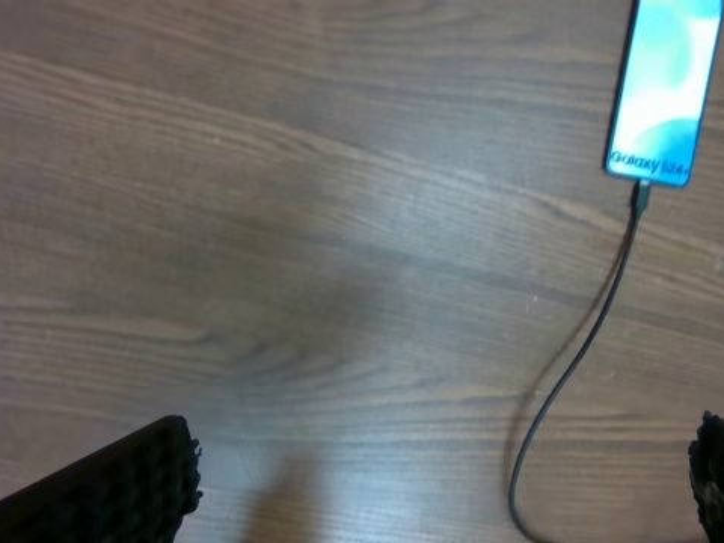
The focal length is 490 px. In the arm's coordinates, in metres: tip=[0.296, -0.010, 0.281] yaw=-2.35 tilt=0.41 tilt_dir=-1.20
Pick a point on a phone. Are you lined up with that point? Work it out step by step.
Phone: at (676, 27)
Spot straight below the gripper: (363, 283)
Offset right in the image ≈ 0.247 m
Offset up in the image ≈ 0.208 m
Image right, in the arm's axes = (cos(yaw), sin(yaw)) = (cos(-2.35), sin(-2.35)) = (-0.703, -0.711)
Image up, in the arm's axes = (-sin(yaw), cos(yaw)) = (0.711, -0.703)
Move = offset right × image right + offset up × image up = 0.247 × (-0.703, -0.711) + 0.208 × (0.711, -0.703) = (-0.026, -0.322) m
New position = tip + move = (0.296, -0.010) + (-0.026, -0.322) = (0.270, -0.332) m
Length of the move = √((-0.026)² + (-0.322)²) = 0.323 m
Lined up (within 0.02 m)? 0.323 ≥ 0.02, so no
